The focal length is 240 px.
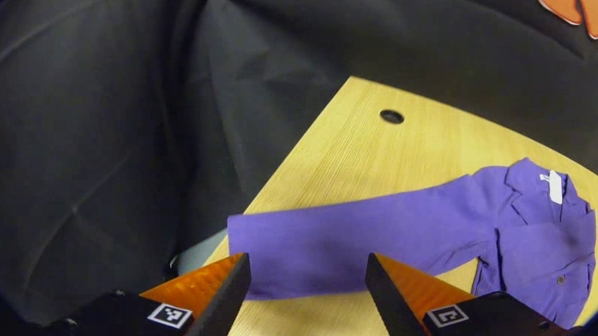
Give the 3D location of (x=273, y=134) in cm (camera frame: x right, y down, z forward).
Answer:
(-9.0, -13.5, 83.9)

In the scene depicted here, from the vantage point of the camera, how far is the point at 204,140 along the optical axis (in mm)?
771

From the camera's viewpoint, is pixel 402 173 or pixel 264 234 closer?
pixel 264 234

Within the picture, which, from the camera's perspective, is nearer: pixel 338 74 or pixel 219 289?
pixel 219 289

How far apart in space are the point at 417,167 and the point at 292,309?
320 mm

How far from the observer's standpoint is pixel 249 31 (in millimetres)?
585

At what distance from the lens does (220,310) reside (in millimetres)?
91

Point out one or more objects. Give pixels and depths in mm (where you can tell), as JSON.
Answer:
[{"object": "small white tag", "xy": [554, 186]}, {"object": "purple shirt", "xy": [523, 233]}, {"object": "light wooden table", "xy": [366, 158], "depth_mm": 398}]

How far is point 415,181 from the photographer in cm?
35.9

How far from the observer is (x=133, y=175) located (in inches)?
18.13

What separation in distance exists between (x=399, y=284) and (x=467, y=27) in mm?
559

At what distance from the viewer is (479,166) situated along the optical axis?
15.82 inches

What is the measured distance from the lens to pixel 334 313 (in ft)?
0.743

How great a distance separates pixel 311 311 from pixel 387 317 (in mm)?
165

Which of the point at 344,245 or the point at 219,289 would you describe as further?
the point at 344,245

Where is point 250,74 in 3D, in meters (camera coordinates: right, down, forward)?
(-0.152, -0.329, 0.683)

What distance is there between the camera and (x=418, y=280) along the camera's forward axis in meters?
0.106

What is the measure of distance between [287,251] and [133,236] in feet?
1.520
